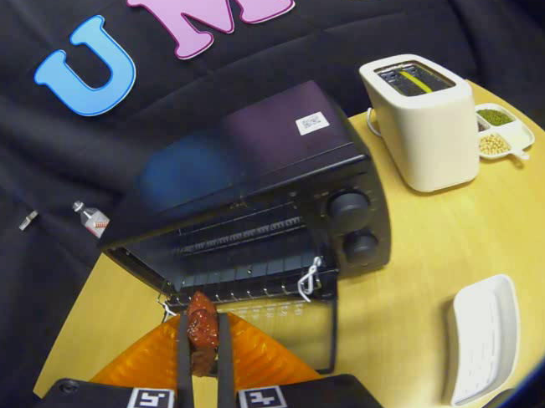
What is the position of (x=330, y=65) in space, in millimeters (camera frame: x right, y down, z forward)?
(174, -404, 620)

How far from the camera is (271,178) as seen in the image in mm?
226

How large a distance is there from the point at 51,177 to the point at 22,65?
53.4 centimetres

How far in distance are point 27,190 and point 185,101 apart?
0.775 m

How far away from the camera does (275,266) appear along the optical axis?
33.5cm

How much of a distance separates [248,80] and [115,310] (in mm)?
718

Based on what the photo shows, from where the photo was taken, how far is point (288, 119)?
295 mm

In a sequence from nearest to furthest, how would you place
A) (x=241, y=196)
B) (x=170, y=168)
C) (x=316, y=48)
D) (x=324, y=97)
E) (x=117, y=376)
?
(x=117, y=376) → (x=241, y=196) → (x=324, y=97) → (x=170, y=168) → (x=316, y=48)

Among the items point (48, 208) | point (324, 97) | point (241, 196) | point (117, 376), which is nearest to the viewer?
point (117, 376)

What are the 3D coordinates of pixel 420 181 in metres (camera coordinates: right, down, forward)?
(0.204, -0.035, 0.331)

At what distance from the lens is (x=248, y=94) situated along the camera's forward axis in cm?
68.3

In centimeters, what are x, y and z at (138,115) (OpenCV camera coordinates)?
(-38.4, -30.9, 70.7)

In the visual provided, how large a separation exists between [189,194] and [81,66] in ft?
2.299

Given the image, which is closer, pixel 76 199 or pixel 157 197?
pixel 157 197

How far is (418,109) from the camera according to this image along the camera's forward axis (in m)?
0.267

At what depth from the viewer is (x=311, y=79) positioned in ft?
2.133

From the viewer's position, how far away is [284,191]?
21.7 centimetres

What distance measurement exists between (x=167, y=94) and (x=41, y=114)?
490mm

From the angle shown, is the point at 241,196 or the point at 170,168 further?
the point at 170,168

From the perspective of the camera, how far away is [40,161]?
2.427 ft

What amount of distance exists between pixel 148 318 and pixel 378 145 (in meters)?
0.543

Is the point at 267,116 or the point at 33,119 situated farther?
the point at 33,119

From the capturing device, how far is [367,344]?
0.241 meters
